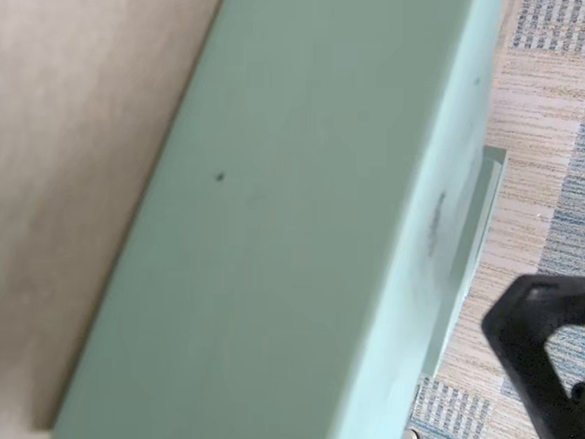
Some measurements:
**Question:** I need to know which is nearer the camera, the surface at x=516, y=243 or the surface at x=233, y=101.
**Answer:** The surface at x=233, y=101

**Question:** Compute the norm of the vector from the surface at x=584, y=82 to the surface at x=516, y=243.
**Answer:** 19.1 centimetres

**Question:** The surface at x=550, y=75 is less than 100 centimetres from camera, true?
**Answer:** Yep

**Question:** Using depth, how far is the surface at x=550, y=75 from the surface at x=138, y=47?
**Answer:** 63.8 centimetres

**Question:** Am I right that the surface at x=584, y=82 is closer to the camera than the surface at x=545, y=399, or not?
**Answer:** Nope

